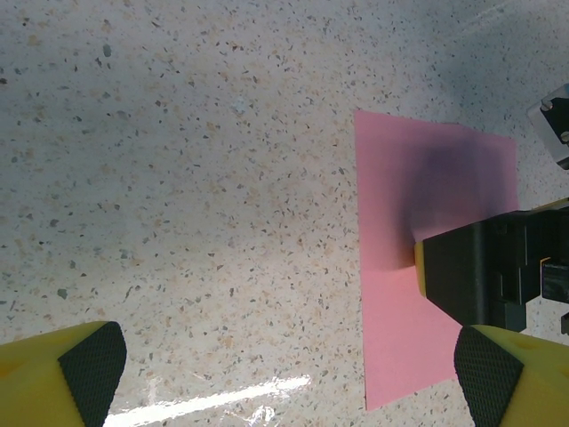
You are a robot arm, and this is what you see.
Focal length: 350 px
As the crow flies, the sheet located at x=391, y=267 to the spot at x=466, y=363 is 14.4 cm.
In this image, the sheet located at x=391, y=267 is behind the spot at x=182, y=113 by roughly 6.3 cm.
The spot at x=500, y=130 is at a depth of 30.1 cm.
